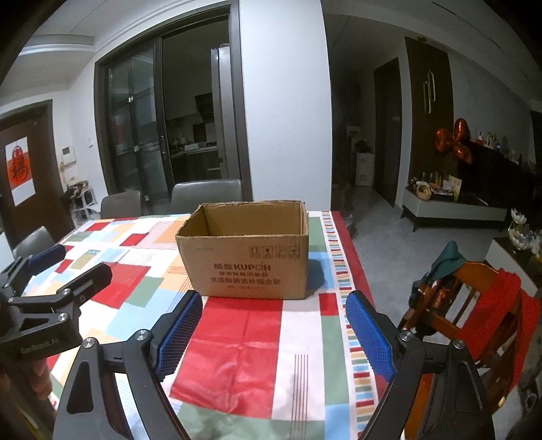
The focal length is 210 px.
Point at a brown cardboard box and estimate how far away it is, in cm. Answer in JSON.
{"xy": [245, 249], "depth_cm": 33.7}
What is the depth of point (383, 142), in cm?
277.2
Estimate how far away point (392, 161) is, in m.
2.486
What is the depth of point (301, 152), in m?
1.378
